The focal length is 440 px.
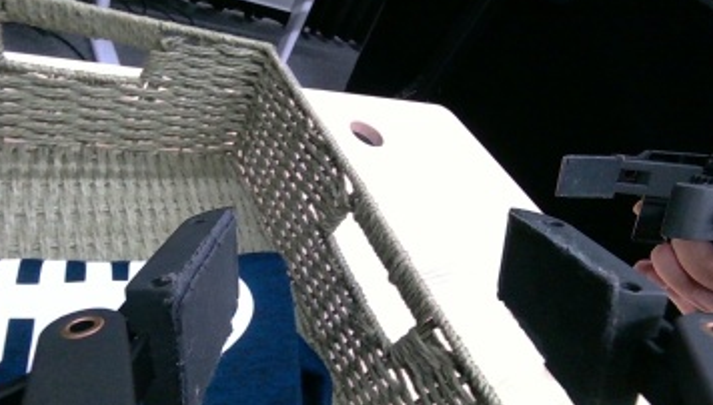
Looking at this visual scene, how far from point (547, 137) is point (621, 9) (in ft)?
1.379

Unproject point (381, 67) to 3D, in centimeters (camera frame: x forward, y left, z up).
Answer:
(179.9, -9.9, 55.3)

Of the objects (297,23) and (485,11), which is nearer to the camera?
(485,11)

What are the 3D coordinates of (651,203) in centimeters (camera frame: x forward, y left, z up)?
(27.5, -18.1, -0.1)

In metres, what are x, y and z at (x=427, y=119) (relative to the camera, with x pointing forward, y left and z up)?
(0.691, -0.110, 0.130)

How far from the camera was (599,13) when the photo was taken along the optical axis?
1.402 m

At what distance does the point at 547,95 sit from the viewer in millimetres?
1510

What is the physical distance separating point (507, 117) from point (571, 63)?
261 millimetres

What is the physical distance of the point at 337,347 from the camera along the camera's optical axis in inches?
11.32

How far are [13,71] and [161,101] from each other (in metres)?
0.092

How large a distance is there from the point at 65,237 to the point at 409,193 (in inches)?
13.90

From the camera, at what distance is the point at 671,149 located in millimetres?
1248

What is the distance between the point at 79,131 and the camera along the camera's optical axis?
12.14 inches

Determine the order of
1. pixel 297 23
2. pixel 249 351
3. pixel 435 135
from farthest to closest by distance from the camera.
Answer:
pixel 297 23 > pixel 435 135 > pixel 249 351

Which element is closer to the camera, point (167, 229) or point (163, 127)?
point (167, 229)

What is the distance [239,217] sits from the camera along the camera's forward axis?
34.9 centimetres

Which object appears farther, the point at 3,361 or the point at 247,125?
the point at 247,125

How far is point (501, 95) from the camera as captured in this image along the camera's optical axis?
1631mm

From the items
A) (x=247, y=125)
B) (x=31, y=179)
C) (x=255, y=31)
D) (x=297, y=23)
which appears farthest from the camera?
(x=255, y=31)

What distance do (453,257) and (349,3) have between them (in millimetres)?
2317

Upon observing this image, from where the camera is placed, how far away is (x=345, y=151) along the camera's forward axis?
508 millimetres

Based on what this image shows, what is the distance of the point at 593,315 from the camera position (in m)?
0.074

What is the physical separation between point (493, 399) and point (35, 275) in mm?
220
